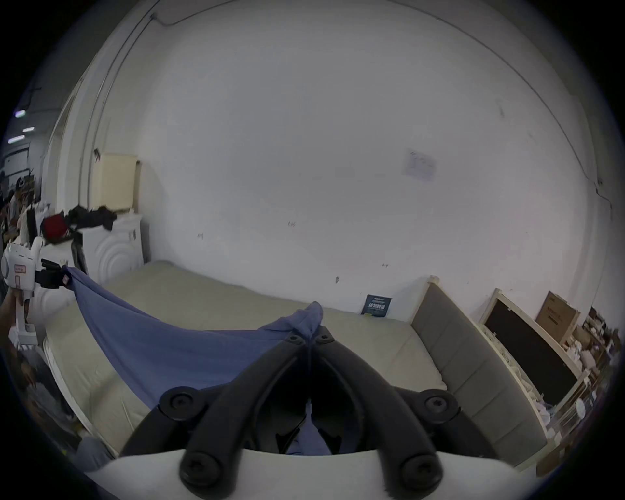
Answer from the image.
Does the point at (375, 289) appear deeper in the image than the point at (340, 351)?
a: No
b: Yes
b
For this image, is the camera closer to the point at (384, 155) or not, when compared with the point at (406, 283)?
a: No
b: Yes
b
what is distance between the point at (274, 220) and the point at (384, 155)
a: 104 cm
b: 74 cm
b
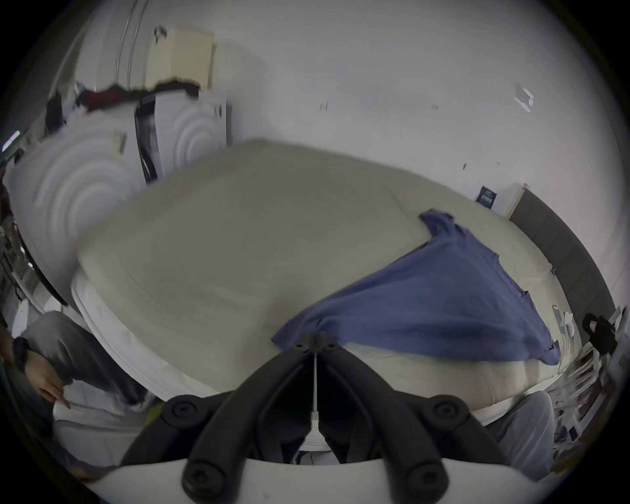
Does the point at (191, 223) appear deeper in the image than the point at (187, 111)?
a: No
b: Yes
a
For this image, is the camera closer to the point at (207, 340) or not, when compared with the point at (238, 125)?
a: No
b: Yes
b
what is distance between the point at (238, 125) and the point at (326, 146)
a: 63 cm
b: 104 cm
a
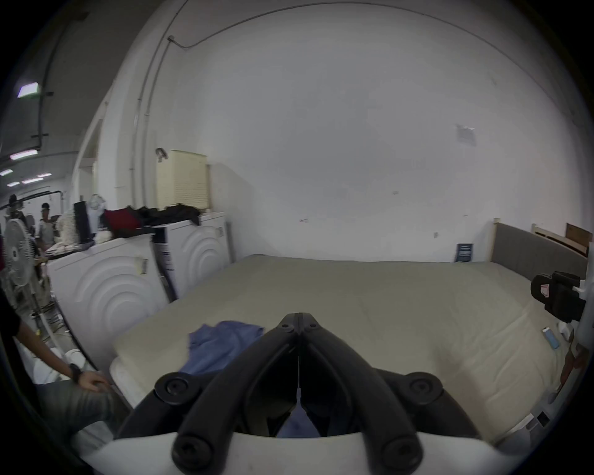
Does the point at (247, 225) appear deeper in the image than the point at (356, 171)?
a: Yes
b: No
a
For this image, is the camera closer to the point at (281, 239) or not, when compared with the point at (389, 253)?
a: Yes
b: No
b
what is distance between the point at (281, 239) and the point at (185, 243)
a: 69 cm
b: 109 cm
c: 43 cm
d: 173 cm
a
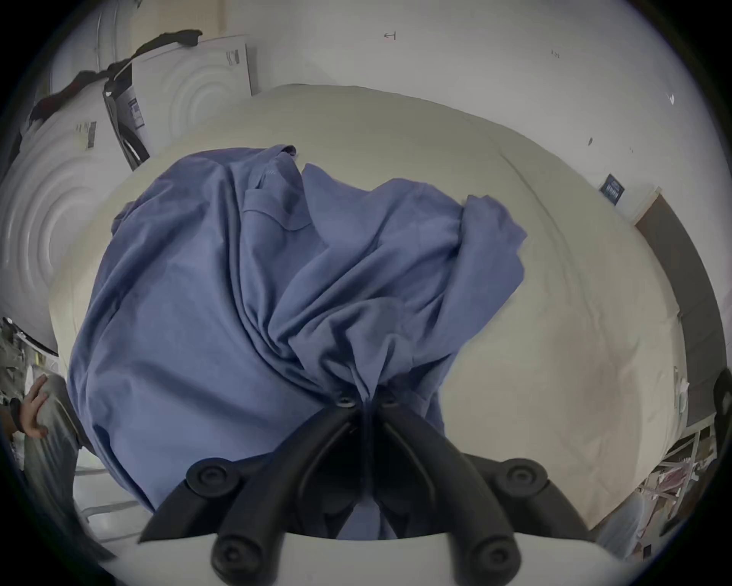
Does the point at (224, 400) appear deeper in the image than the point at (210, 155)?
a: No
b: Yes
a
what is distance between the point at (512, 329) and the point at (511, 357)
A rough figure will do.
2 cm
